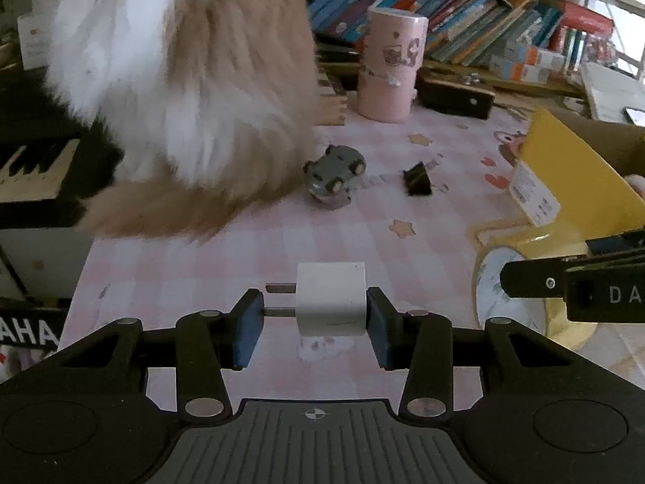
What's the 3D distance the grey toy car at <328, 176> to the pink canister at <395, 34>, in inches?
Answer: About 10.2 inches.
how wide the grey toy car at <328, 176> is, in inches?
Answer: About 1.8 inches.
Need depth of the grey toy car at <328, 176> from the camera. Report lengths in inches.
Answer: About 14.3 inches.
